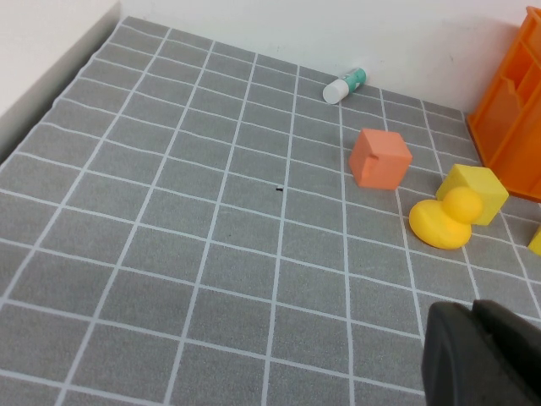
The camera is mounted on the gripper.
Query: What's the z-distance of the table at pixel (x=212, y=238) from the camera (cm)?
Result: roughly 35.9 cm
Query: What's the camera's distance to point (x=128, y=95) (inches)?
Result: roughly 18.7 in
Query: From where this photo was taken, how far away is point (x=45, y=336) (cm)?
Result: roughly 27.5 cm
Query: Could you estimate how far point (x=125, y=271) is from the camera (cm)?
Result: roughly 32.0 cm
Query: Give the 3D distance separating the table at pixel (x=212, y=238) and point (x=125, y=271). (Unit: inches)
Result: roughly 2.6 in
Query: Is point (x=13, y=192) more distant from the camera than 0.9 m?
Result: no
